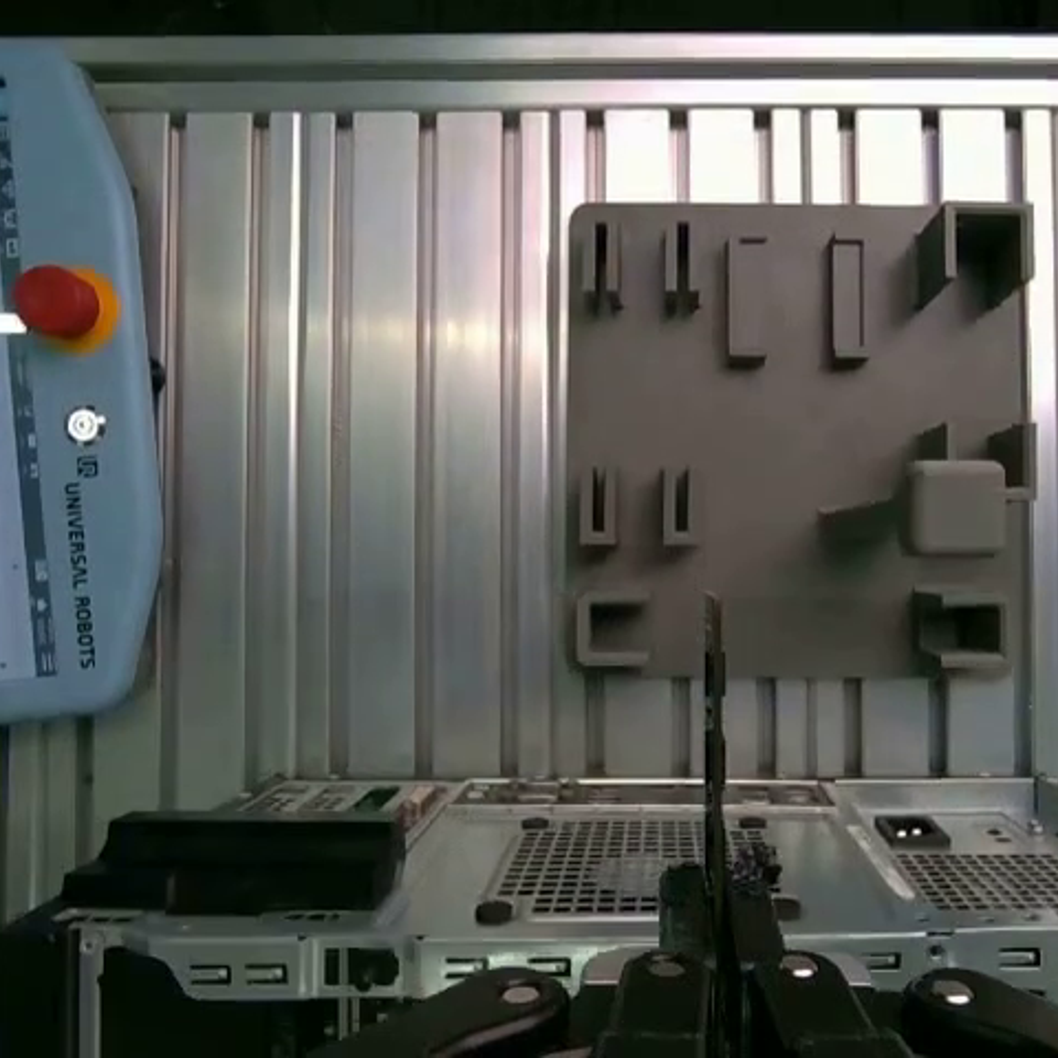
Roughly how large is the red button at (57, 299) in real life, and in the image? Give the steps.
Real size ≈ 2.9 cm
Edges: (57, 265), (57, 336)
Size in pixels = 336 - 265 = 71 px
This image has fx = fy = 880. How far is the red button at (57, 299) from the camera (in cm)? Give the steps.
Depth = focal length × real size / size in pixels = 880 × 2.9 / 71 = 35.9 cm
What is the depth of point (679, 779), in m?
0.396
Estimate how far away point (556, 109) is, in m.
0.409
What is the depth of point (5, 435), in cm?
37.2
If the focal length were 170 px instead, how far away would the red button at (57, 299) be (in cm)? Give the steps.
Depth = focal length × real size / size in pixels = 170 × 2.9 / 71 = 6.9 cm
